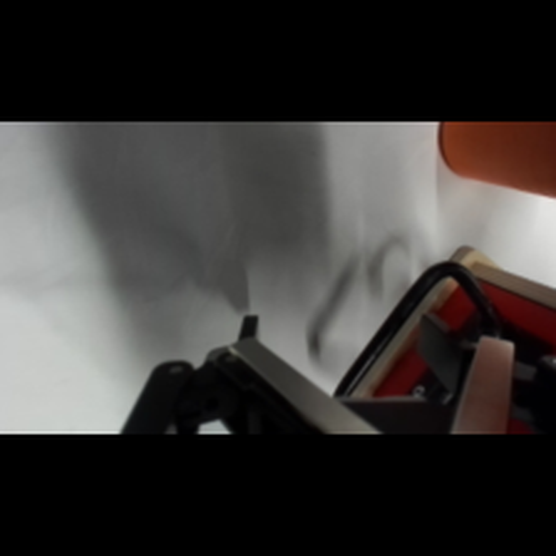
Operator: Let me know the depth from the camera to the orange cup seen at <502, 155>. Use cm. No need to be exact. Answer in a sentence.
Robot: The orange cup seen at <502, 155> has a depth from the camera of 15 cm.
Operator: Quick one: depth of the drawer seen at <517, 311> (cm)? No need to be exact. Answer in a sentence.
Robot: The camera is separated from the drawer seen at <517, 311> by 16 cm.
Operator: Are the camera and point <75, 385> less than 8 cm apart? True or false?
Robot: false
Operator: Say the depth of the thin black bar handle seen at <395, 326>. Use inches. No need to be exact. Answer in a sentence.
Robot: Seen from the camera, the thin black bar handle seen at <395, 326> lies at a depth of 6 in.
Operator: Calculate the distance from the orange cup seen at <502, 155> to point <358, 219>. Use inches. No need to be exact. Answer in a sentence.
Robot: Measured in 3D, the distance from the orange cup seen at <502, 155> to point <358, 219> is 3 in.
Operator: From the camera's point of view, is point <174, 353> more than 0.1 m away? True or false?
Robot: true
